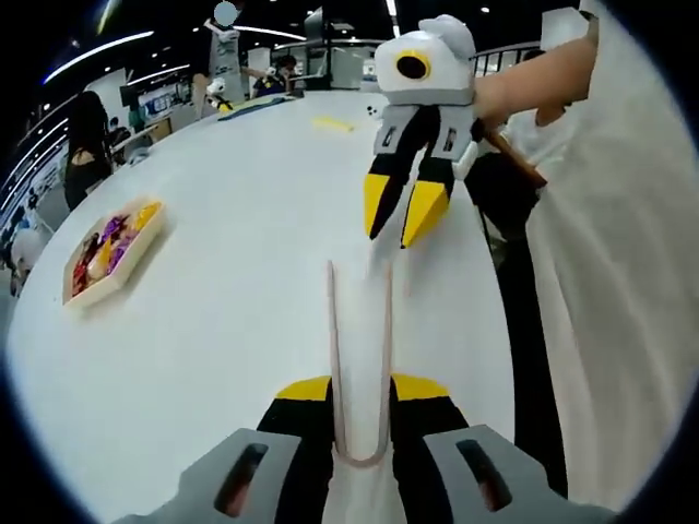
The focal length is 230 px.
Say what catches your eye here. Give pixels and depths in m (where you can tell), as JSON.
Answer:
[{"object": "white table", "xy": [240, 306], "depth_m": 0.158}, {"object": "white shirt", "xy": [612, 284]}]

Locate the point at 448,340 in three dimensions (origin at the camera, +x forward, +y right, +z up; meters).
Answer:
(0.150, 0.066, -0.051)

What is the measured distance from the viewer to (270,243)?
20.4 centimetres

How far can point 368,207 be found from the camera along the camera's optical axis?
16.7 centimetres

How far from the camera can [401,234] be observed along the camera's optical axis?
0.223 meters

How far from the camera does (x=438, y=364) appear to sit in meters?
0.138

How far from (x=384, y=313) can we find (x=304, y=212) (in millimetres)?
142

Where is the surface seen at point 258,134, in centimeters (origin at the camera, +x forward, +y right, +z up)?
(46.2, -23.9, 32.7)

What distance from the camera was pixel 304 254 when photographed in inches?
7.77

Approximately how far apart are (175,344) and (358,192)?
25.0cm

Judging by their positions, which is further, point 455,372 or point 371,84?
point 371,84

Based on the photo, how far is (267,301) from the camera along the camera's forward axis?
0.535ft

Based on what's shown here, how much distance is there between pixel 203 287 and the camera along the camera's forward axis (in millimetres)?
166

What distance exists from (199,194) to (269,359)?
0.896 ft

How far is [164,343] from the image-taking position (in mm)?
127

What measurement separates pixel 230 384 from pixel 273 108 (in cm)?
102.5

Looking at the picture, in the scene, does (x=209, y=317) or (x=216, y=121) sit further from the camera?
(x=216, y=121)
